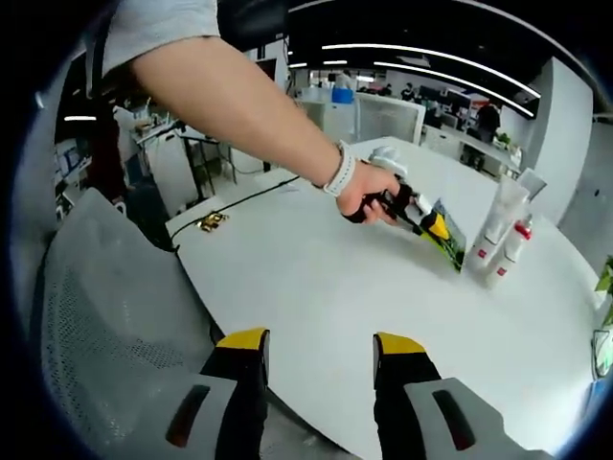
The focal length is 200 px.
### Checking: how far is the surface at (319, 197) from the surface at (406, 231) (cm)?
21 centimeters

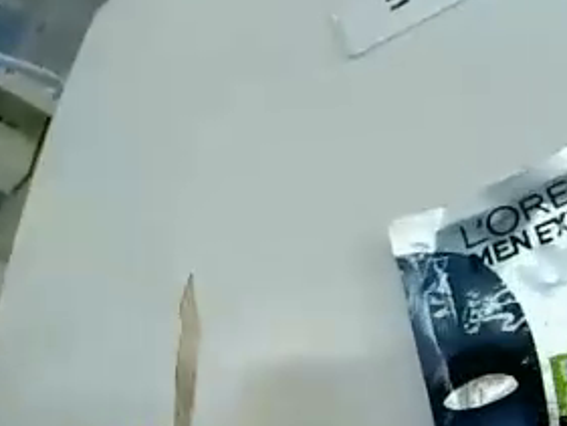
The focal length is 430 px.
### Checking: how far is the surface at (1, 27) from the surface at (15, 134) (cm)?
275 centimeters

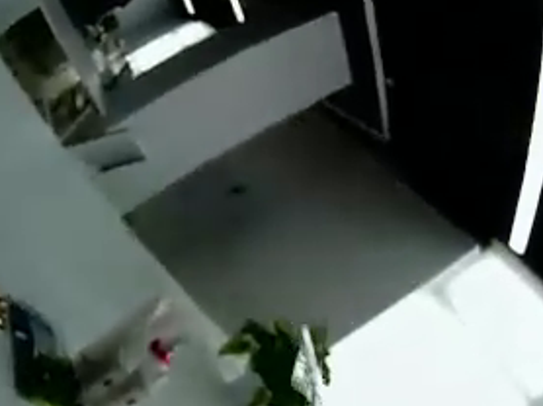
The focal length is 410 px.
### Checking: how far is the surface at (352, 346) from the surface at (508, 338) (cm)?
109 centimeters

